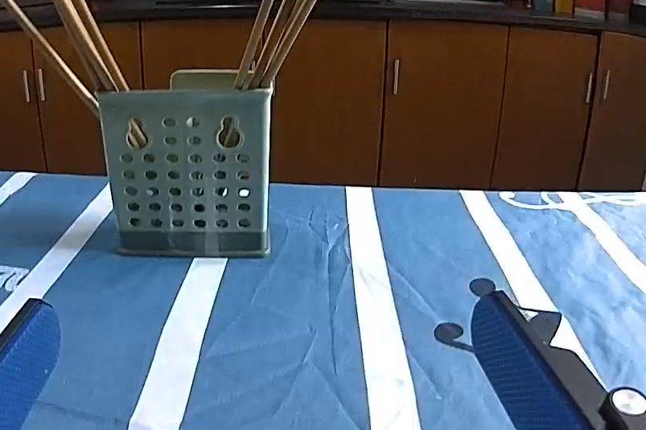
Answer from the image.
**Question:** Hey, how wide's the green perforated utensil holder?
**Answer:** Somewhere near 4.8 inches.

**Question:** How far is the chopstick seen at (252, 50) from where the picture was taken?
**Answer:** Maybe 12.8 inches.

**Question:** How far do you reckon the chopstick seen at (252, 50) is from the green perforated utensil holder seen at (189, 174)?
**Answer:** Approximately 4.2 inches.

